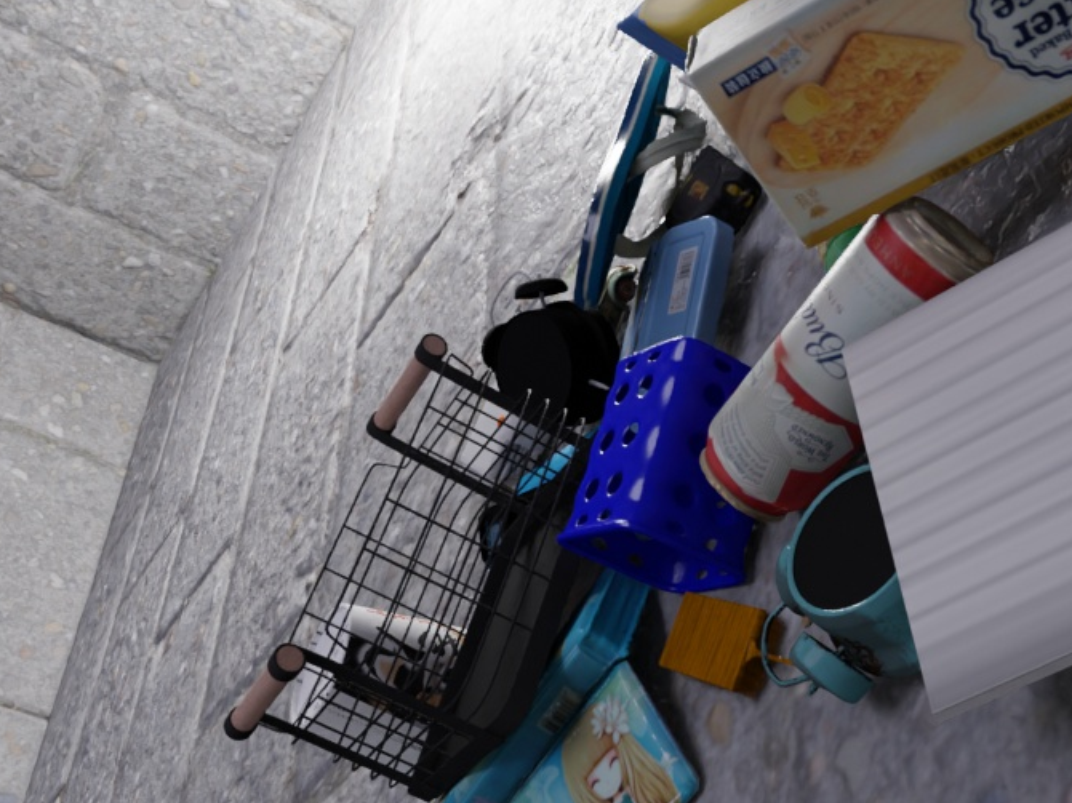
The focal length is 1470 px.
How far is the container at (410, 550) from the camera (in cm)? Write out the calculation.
Edges: (434, 332), (237, 742)
True span ≈ 26.9 cm
Span in the image = sqrt((434 - 237)^2 + (742 - 332)^2) = 455 px
Depth = focal length * true span / span in the image = 1470 * 26.9 / 455 = 86.9 cm
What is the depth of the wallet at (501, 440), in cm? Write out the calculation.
Edges: (458, 414), (523, 476)
True span ≈ 7.0 cm
Span in the image = sqrt((523 - 458)^2 + (476 - 414)^2) = 90 px
Depth = focal length * true span / span in the image = 1470 * 7.0 / 90 = 114.3 cm
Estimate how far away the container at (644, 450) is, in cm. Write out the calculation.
Edges: (681, 337), (681, 594)
True span ≈ 14.1 cm
Span in the image = 594 - 337 = 257 px
Depth = focal length * true span / span in the image = 1470 * 14.1 / 257 = 80.6 cm
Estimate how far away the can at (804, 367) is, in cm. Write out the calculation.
Edges: (956, 217), (732, 506)
True span ≈ 17.8 cm
Span in the image = sqrt((956 - 732)^2 + (506 - 217)^2) = 366 px
Depth = focal length * true span / span in the image = 1470 * 17.8 / 366 = 71.5 cm
